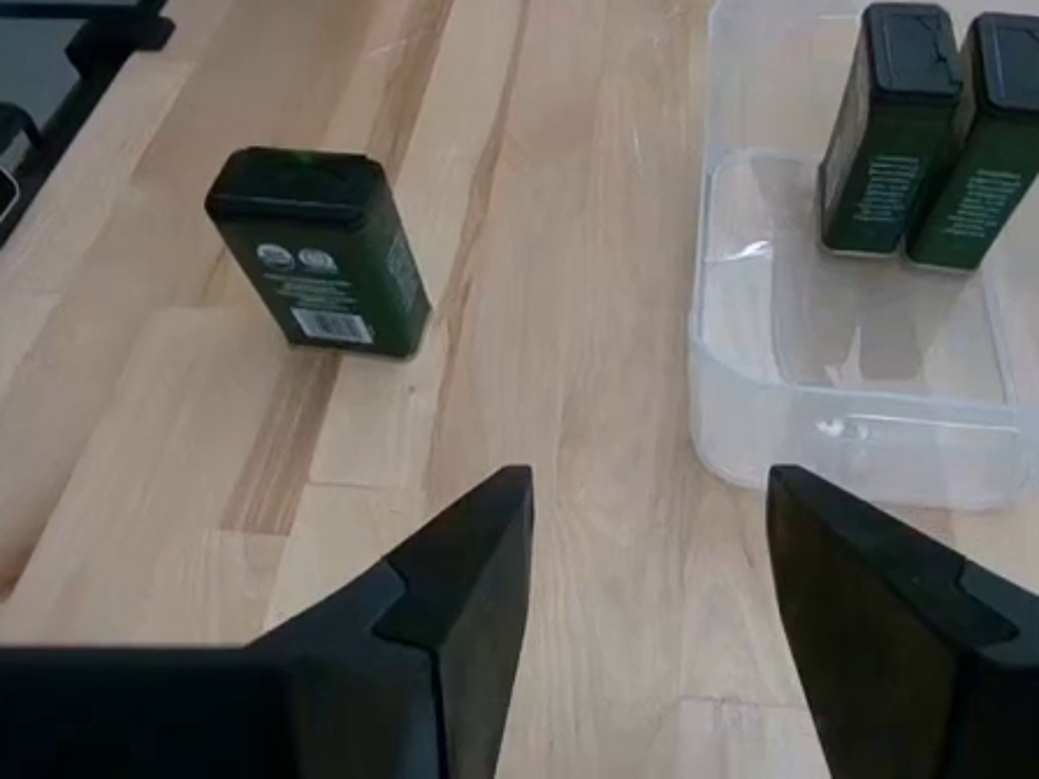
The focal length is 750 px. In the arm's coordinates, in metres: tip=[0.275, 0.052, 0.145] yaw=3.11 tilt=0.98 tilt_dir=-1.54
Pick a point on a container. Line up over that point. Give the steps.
Container: at (907, 404)
Going straight down, the gripper lands at: (657, 705)
Offset right in the image ≈ 0.073 m
Offset up in the image ≈ 0.062 m
Image right, in the arm's axes = (cos(yaw), sin(yaw)) = (cos(3.11), sin(3.11)) = (-1.000, 0.032)
Image up, in the arm's axes = (-sin(yaw), cos(yaw)) = (-0.032, -1.000)
Move = offset right · image right + offset up · image up = 0.073 · (-1.000, 0.032) + 0.062 · (-0.032, -1.000) = (-0.075, -0.060) m
Target = tip + move = (0.275, 0.052) + (-0.075, -0.060) = (0.200, -0.008) m
Length of the move = √((-0.075)² + (-0.060)²) = 0.096 m
Lined up already (within 0.02 m)? 0.096 ≥ 0.02, so no
